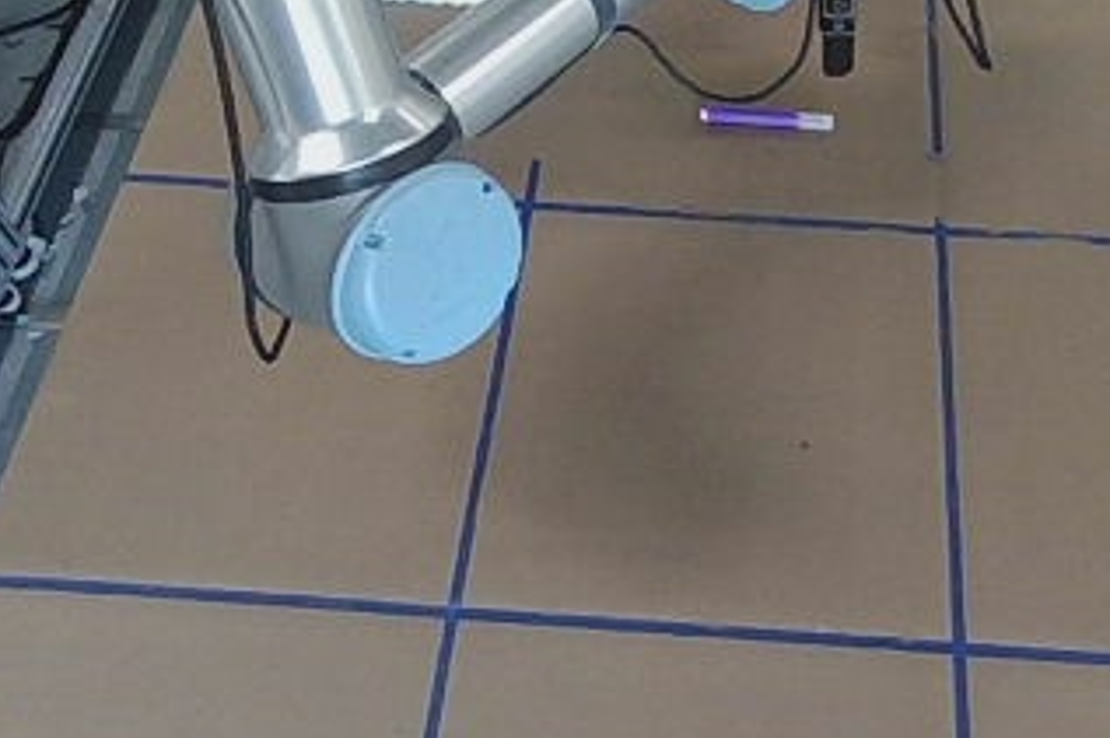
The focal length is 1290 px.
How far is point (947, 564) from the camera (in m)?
1.046
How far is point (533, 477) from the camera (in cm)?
109.0
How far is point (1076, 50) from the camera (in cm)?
137.7
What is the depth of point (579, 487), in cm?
108.5
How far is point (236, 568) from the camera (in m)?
1.045
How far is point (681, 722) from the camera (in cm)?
97.8
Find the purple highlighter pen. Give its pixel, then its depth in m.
(793, 120), 1.311 m
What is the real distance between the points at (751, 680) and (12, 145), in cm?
180.0
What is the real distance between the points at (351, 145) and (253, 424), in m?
0.517
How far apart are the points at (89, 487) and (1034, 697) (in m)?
0.787
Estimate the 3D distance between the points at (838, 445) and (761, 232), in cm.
23.4
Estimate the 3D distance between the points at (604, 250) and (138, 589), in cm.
48.9
